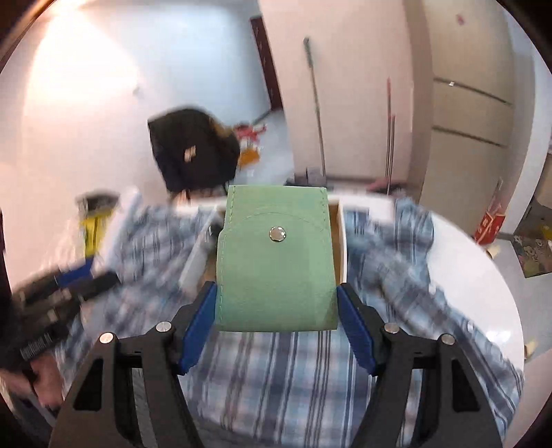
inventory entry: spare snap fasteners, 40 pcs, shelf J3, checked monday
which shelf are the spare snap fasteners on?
they're on shelf J3.
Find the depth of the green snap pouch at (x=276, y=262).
Close to 0.12 meters.
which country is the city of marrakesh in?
morocco
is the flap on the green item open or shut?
shut
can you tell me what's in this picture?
two dark grippers are holding a green item with a metal snap over some dark plaid fabric, with a blurry room behind.
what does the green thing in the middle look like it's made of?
it looks like leather or a leather-like material.
